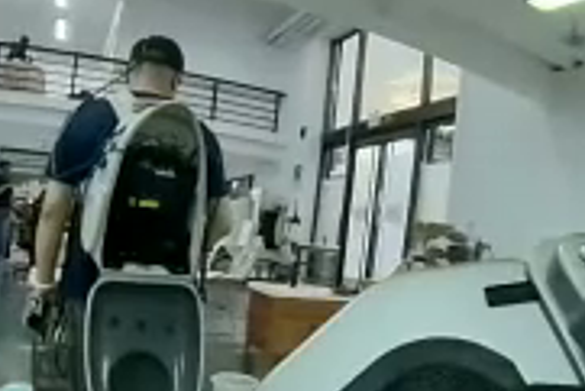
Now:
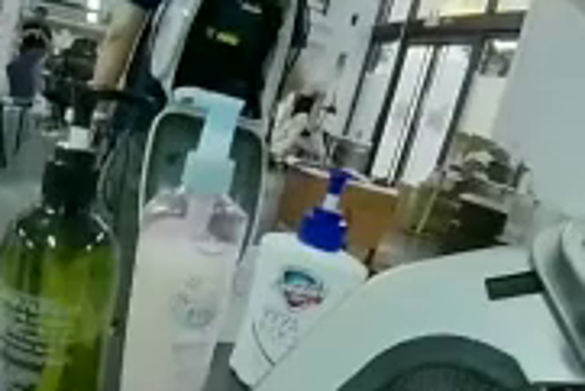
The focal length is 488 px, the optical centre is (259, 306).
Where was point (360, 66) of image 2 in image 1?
[315, 174]
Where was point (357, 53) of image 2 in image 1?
[310, 163]
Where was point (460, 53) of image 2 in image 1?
[405, 146]
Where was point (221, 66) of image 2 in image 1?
[146, 229]
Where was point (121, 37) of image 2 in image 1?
[54, 213]
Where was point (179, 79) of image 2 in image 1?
[107, 249]
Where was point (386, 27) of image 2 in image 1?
[333, 134]
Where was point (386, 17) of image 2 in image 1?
[332, 125]
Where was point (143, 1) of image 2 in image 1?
[69, 179]
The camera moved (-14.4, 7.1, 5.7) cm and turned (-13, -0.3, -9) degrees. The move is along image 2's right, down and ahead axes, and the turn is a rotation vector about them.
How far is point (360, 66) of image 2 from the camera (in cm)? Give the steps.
Match in image 1: (315, 174)
Lens distortion: too large to triangulate
Depth by eye ≈ 702.7 cm
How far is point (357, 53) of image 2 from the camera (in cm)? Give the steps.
Match in image 1: (310, 163)
Lens distortion: too large to triangulate
Depth by eye ≈ 700.3 cm
